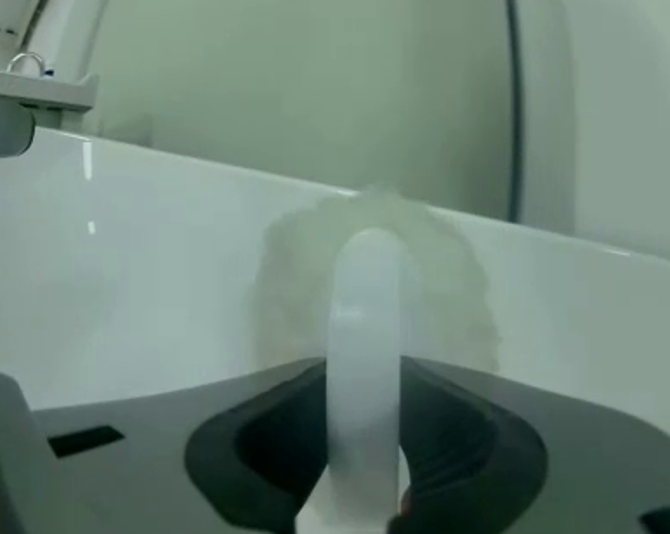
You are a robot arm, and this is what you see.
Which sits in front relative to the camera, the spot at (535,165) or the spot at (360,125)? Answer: The nearer one is the spot at (535,165).
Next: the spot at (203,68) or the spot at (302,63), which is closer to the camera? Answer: The spot at (302,63) is nearer.
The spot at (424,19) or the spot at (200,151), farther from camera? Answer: The spot at (200,151) is the farther one.
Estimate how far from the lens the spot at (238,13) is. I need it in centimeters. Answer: I'd estimate 38.5 cm.
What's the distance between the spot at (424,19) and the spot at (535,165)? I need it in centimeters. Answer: I get 28.8 cm.
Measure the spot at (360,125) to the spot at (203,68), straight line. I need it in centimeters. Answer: Roughly 38.5 cm.
